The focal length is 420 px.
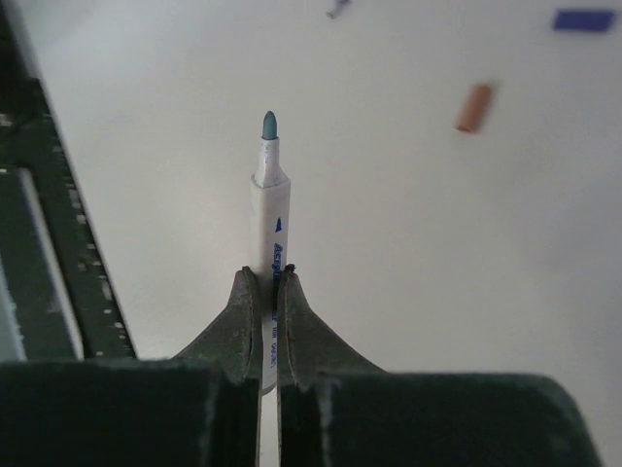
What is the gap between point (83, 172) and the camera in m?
0.393

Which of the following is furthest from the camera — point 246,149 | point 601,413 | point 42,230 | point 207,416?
point 42,230

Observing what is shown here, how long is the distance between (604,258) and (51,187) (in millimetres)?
463

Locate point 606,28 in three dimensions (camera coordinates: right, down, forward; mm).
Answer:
(178, -124, 267)

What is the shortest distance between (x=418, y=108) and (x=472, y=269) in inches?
4.61

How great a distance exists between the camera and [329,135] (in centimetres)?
32.0

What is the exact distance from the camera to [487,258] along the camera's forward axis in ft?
0.918

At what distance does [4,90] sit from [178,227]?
10.91 inches

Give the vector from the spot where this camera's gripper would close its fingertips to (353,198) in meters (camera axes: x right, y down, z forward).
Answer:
(0.044, -0.042, 0.161)

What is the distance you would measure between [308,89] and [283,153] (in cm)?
5.4

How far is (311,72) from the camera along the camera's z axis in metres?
0.329

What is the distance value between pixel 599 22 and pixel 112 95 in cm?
38.7

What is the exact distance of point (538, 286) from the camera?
270mm

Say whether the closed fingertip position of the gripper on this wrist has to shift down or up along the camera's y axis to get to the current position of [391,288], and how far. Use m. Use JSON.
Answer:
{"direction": "down", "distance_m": 0.021}

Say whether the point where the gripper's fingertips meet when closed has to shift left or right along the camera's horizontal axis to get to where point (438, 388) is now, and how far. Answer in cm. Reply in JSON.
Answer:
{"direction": "right", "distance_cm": 2.5}

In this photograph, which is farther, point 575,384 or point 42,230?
point 42,230

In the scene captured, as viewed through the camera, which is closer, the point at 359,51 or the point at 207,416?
the point at 207,416

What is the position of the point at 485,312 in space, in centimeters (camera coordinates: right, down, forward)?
(11.1, 5.1, 27.7)

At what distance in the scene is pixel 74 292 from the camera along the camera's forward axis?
381mm

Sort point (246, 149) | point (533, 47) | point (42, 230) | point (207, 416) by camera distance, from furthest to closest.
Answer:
point (42, 230) → point (246, 149) → point (533, 47) → point (207, 416)

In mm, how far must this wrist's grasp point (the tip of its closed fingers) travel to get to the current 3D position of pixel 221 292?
198

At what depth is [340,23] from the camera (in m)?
0.325

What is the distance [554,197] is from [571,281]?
0.053 metres

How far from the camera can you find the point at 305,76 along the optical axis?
0.330 metres

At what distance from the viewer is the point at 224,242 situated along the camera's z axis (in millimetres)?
339

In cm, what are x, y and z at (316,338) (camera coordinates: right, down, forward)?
(0.1, 2.2, 8.9)

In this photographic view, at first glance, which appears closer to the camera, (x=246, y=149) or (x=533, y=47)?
(x=533, y=47)
